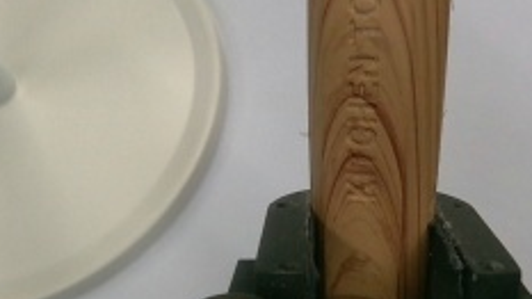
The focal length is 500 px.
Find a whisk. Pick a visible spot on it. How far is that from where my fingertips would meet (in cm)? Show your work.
Where the fingertips would meet: at (376, 247), depth ≈ 11.2 cm
Whisk: at (380, 151), depth ≈ 8.5 cm
Forward = object depth - fingertip depth = 8.5 - 11.2 = -2.7 cm
Right of the fingertips ≈ -0.1 cm
Down from the fingertips ≈ -1.8 cm
Total distance = sqrt(forward^2 + right^2 + down^2) = sqrt((-2.7)^2 + (-0.1)^2 + (-1.8)^2) = 3.2 cm
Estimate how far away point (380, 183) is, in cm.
8.6
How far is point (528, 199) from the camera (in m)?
0.221
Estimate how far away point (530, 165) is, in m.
0.227
